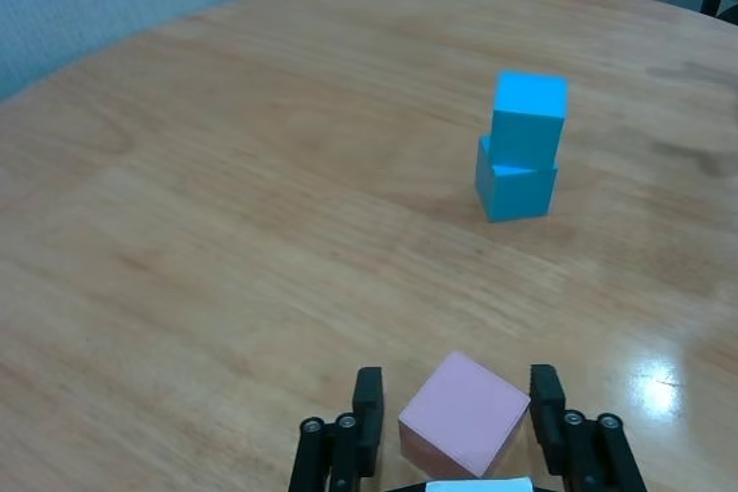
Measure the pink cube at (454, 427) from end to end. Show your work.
Actual size ~ 4.1 cm
Endpoints: (426, 474), (490, 371)
Size in pixels = sqrt((490 - 426)**2 + (474 - 371)**2) = 121 px
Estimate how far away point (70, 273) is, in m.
0.236
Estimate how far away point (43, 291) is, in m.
0.229
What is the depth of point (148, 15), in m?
0.392
